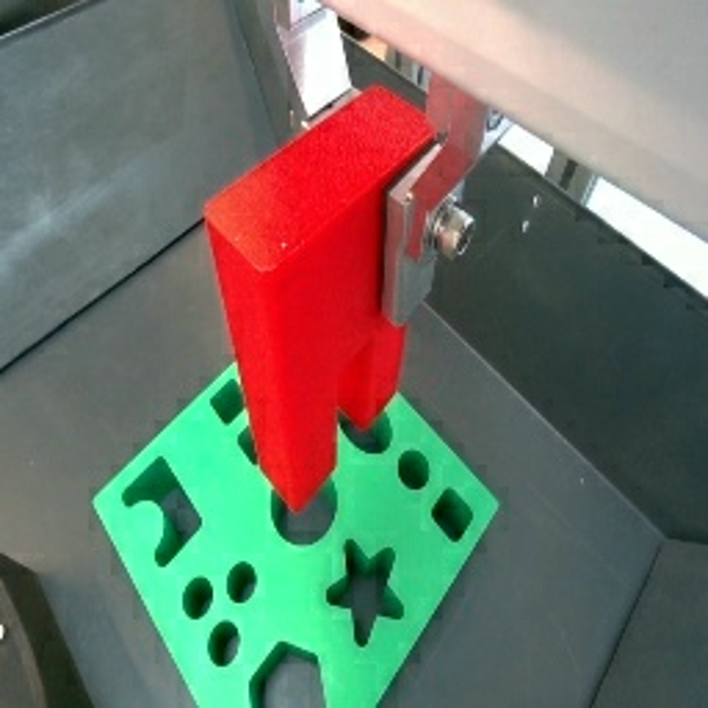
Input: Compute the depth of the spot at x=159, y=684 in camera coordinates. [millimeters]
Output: Approx. 330 mm
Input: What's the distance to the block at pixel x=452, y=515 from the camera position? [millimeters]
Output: Approx. 367 mm
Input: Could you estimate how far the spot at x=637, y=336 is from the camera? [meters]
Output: Approx. 0.323 m
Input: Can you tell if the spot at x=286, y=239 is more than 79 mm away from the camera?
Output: Yes
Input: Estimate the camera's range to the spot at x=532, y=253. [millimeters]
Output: Approx. 357 mm
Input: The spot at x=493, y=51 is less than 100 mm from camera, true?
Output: Yes
